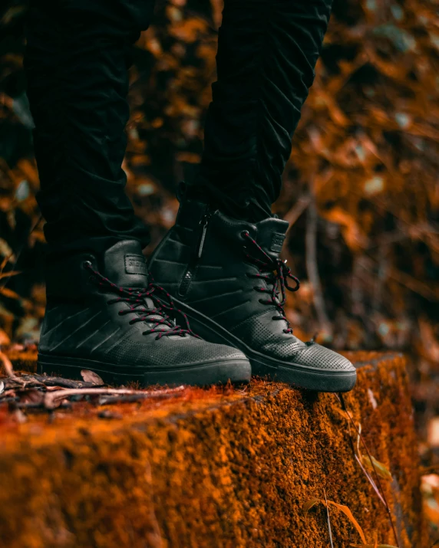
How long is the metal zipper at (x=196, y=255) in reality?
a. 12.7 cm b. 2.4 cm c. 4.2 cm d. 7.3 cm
a.
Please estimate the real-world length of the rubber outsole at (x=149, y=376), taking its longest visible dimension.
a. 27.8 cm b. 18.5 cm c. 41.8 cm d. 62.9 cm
a.
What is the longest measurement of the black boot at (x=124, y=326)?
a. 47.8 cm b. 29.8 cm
b.
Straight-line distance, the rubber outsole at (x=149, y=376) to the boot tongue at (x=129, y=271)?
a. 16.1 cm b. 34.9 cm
a.
